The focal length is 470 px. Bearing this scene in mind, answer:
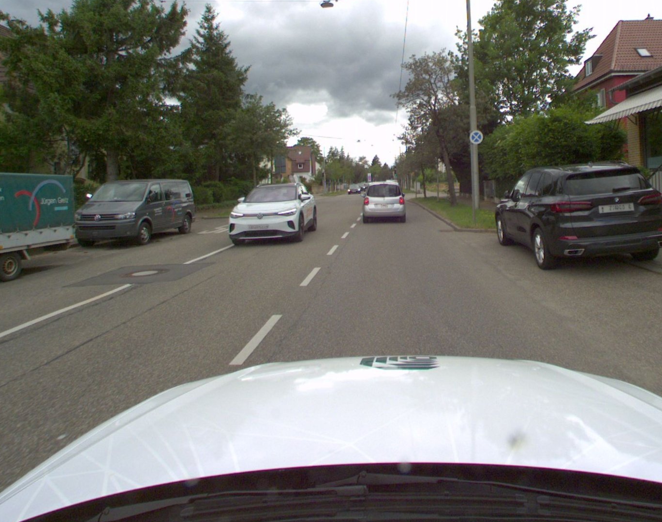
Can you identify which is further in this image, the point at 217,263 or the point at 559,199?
the point at 217,263

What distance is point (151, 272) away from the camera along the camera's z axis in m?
9.98

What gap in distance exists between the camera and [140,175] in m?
29.4

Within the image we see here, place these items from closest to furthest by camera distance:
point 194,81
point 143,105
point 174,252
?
point 174,252 < point 143,105 < point 194,81

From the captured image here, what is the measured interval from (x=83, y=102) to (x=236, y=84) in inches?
611

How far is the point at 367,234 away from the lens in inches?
551

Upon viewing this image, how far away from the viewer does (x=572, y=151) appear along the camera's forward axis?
51.4 feet

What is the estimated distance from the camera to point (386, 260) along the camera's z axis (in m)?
9.38

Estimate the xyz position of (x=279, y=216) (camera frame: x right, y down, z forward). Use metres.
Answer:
(-1.26, -1.21, 12.59)

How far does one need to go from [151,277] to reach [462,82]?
77.1 feet

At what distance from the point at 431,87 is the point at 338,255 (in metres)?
14.4

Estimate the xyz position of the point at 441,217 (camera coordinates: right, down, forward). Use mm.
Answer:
(4609, -1772, 18792)

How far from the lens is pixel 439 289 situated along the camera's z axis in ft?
22.1

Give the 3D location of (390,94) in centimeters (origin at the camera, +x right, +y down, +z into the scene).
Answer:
(281, -753, 2055)

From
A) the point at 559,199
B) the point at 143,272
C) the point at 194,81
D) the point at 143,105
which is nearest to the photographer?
the point at 559,199

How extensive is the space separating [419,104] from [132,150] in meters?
14.5

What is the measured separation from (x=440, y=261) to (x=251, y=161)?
30.0 metres

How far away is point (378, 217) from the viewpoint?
56.1 ft

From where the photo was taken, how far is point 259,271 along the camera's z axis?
29.4ft

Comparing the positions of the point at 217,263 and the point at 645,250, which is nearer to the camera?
the point at 645,250

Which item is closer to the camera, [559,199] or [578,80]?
[559,199]

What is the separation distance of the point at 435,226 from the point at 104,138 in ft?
54.8

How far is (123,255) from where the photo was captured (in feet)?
42.6
